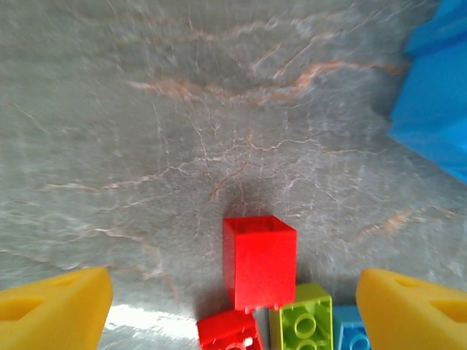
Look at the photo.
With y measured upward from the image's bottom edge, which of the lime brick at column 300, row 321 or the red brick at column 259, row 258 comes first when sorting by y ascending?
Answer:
the lime brick
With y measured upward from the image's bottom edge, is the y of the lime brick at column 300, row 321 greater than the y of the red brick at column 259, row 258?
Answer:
no
